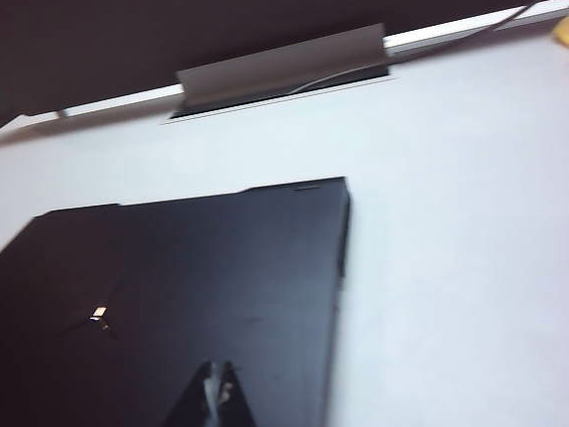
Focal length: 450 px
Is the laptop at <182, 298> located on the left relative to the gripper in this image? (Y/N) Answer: Y
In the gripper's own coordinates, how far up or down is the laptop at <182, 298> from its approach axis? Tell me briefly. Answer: It's 170mm down.
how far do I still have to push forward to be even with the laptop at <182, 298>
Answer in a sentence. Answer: The forward distance from the fingertips along the gripper's axis to the laptop at <182, 298> is 186mm.
